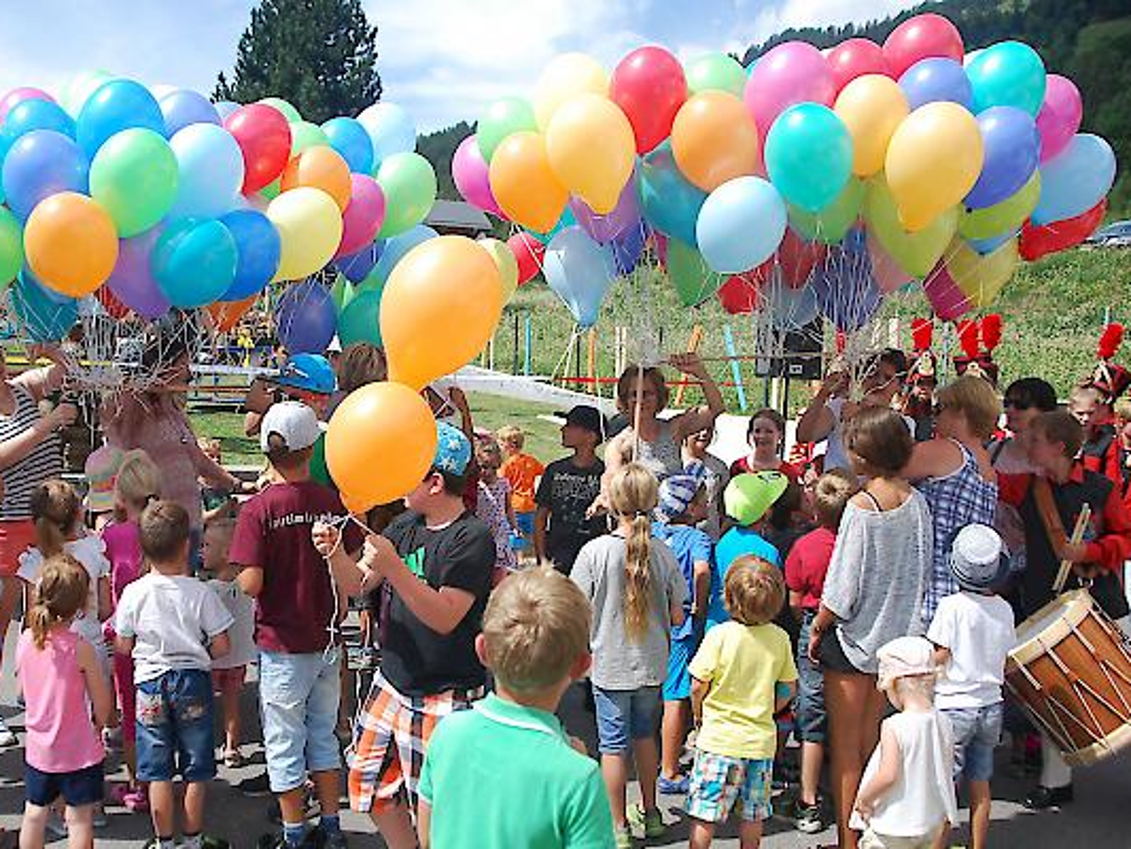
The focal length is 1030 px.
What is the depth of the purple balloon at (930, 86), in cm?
490.8
